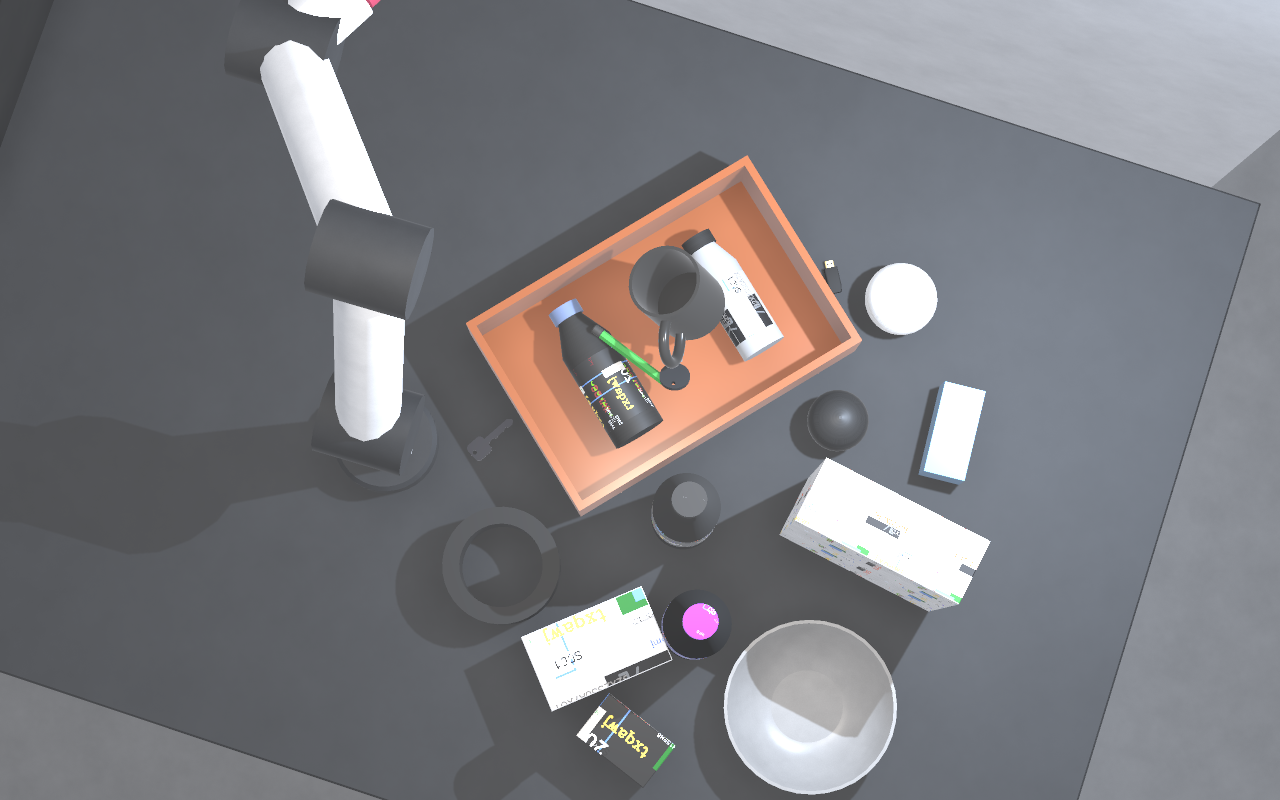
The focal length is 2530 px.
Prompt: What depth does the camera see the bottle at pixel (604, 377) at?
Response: 7.6 ft

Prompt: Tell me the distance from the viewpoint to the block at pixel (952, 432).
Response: 7.6 ft

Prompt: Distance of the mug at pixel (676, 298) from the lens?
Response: 7.7 ft

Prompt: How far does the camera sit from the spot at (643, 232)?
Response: 7.7 ft

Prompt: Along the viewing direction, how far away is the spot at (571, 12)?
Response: 7.9 ft

